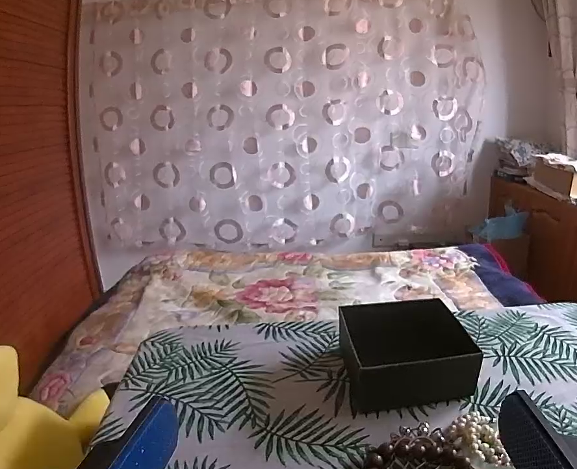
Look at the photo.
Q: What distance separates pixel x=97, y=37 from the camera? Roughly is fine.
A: ~1.9m
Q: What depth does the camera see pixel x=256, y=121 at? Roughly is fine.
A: ~2.1m
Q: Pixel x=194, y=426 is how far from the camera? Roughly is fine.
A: ~0.4m
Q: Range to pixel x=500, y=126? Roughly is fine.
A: ~2.2m
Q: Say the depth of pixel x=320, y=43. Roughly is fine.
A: ~2.0m
